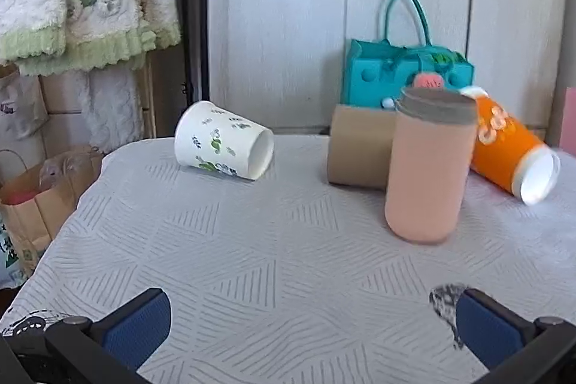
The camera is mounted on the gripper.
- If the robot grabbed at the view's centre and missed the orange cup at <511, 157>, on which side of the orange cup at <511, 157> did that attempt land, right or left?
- left
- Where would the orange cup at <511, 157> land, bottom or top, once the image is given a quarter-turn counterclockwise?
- top
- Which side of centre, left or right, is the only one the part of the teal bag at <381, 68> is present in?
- right
